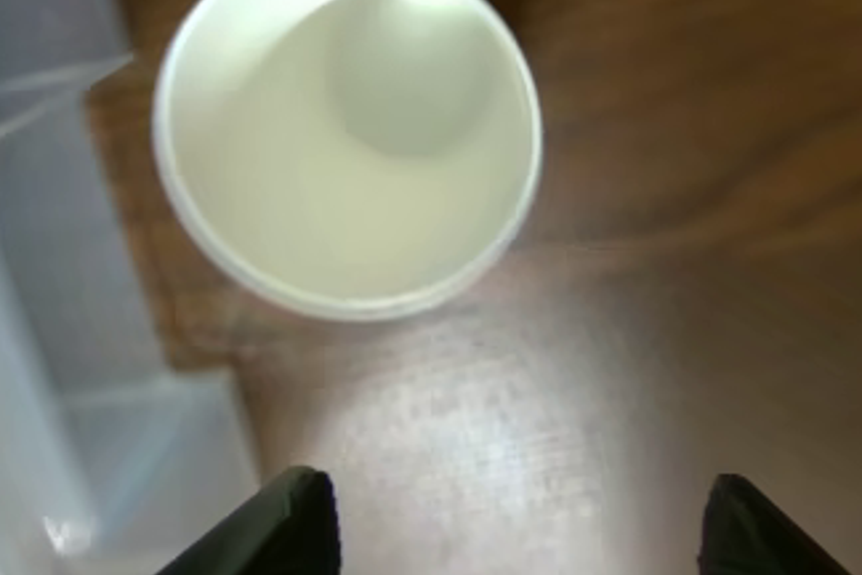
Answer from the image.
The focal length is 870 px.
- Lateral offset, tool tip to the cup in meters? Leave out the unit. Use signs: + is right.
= -0.047
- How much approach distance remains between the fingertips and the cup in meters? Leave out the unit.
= 0.166
